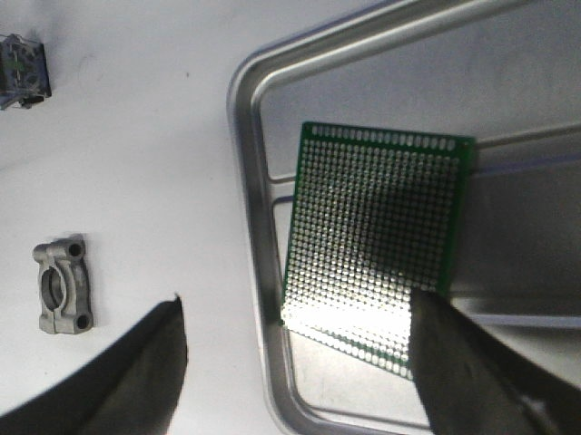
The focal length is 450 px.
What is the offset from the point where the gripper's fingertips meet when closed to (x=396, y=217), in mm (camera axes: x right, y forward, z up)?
(33, 30, 29)

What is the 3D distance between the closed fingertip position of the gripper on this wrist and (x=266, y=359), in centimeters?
6.7

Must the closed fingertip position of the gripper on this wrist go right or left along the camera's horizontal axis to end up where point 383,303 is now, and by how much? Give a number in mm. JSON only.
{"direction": "right", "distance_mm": 29}

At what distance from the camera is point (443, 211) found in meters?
0.137

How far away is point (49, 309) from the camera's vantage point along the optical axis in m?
0.264

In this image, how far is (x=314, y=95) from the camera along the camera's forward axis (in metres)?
0.162

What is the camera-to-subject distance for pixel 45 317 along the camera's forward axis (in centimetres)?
26.5

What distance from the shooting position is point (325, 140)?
15.9cm

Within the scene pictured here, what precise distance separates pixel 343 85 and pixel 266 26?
0.145 ft

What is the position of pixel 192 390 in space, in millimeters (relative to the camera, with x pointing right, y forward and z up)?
(-45, 214, -87)

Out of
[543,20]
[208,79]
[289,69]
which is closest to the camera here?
[543,20]

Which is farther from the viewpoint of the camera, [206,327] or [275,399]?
[206,327]

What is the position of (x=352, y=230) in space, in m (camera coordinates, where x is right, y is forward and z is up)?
(0.023, 0.156, -0.008)

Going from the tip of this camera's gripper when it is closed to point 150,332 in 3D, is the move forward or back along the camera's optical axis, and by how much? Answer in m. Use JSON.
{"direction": "back", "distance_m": 0.022}

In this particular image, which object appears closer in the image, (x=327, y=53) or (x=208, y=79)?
(x=327, y=53)

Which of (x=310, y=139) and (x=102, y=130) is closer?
(x=310, y=139)

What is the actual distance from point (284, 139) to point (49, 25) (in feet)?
0.601

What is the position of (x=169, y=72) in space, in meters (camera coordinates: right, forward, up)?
(-0.055, 0.208, 0.063)

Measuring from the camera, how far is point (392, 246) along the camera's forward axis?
0.147 metres

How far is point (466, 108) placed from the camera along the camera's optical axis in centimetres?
13.3

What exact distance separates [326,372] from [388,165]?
3.16 inches

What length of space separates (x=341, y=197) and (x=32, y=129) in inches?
8.77

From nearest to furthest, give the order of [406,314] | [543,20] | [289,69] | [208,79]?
1. [543,20]
2. [406,314]
3. [289,69]
4. [208,79]

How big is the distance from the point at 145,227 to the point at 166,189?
25mm

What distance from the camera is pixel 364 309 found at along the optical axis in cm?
15.5

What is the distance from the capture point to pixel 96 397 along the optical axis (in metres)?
0.073
